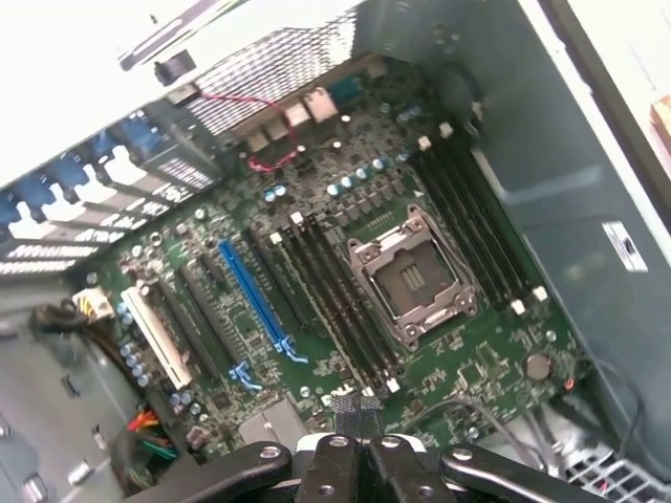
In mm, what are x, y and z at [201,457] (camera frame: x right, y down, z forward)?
(-106, 161, 327)

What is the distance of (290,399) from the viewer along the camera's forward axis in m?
0.333

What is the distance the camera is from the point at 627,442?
32.5cm

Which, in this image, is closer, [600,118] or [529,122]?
[600,118]

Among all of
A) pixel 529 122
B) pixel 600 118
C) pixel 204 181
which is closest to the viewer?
pixel 600 118

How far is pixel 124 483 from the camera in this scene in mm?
260

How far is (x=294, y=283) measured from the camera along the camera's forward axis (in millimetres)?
333

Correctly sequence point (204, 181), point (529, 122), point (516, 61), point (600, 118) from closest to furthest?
point (600, 118)
point (516, 61)
point (529, 122)
point (204, 181)

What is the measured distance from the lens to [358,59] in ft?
0.995

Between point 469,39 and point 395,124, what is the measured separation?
0.091 m

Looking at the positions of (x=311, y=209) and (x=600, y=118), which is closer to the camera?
(x=600, y=118)

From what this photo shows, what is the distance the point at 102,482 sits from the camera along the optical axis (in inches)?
9.89

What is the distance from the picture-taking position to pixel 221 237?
332 mm

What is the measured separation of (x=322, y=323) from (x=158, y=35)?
9.25 inches

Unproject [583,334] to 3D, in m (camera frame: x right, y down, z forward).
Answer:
(0.199, 0.063, 0.328)

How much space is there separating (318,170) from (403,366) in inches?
6.81

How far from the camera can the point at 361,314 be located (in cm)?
33.2

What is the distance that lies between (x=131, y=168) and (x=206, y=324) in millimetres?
146

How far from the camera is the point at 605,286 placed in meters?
0.264

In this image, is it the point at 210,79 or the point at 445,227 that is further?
the point at 445,227

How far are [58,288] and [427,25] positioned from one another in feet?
1.046

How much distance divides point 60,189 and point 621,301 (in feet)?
1.099

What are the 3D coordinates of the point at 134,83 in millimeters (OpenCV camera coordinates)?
(-88, -76, 180)
